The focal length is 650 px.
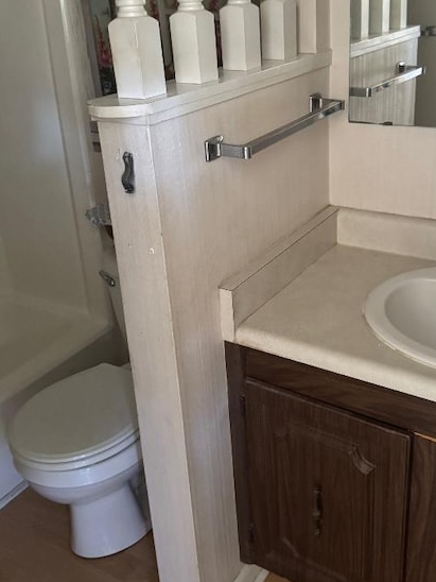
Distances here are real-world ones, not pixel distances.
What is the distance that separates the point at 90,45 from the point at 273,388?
1.20 m

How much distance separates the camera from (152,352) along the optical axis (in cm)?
123

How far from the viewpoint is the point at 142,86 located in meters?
1.02

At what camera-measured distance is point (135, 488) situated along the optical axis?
6.19 ft

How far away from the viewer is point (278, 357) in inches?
50.7

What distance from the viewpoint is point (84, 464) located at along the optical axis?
161 cm

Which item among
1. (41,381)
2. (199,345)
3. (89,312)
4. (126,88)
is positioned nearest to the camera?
(126,88)

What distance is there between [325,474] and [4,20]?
1.71 meters

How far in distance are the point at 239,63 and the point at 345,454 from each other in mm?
787

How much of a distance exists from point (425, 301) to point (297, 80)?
1.82 ft

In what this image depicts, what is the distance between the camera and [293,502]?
4.67 feet

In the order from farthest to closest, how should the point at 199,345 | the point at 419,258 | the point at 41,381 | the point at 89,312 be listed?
the point at 89,312, the point at 41,381, the point at 419,258, the point at 199,345

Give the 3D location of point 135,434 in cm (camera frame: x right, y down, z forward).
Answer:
(-21, 36, 170)

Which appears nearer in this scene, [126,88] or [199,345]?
[126,88]

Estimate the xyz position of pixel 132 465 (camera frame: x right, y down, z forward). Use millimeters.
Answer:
(-216, 439, 1699)

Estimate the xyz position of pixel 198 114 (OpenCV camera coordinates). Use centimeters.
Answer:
(-3, -31, 111)

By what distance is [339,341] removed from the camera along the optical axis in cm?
123

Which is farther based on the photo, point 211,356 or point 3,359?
point 3,359

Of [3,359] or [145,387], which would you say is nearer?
[145,387]

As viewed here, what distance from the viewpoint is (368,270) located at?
4.91 ft

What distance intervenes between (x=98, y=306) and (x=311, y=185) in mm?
1087

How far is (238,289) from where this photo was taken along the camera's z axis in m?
1.28

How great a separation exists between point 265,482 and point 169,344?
1.48 feet
